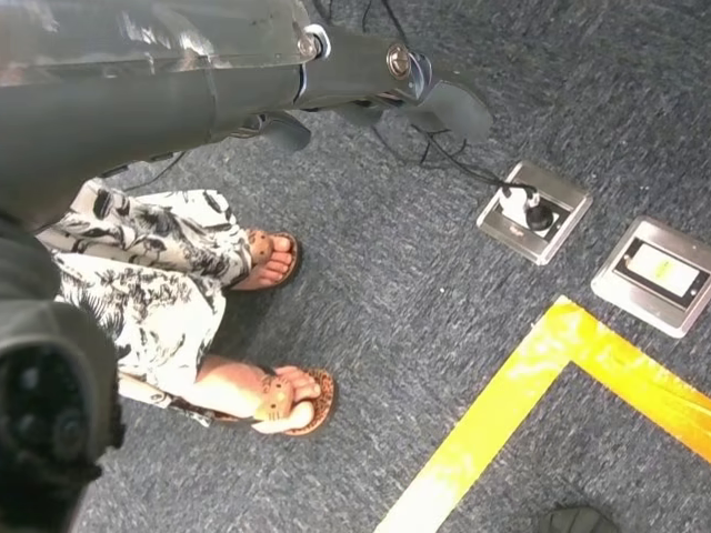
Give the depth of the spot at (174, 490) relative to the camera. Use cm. 83.8cm or so.
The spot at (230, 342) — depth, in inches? Its depth is about 33.9in.
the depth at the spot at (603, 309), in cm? Maybe 61.3cm.
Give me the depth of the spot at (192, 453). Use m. Roughly 0.846m from the viewpoint.
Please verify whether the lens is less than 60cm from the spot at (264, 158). nope
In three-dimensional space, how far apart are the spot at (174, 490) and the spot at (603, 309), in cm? Best guess: 75.6cm.
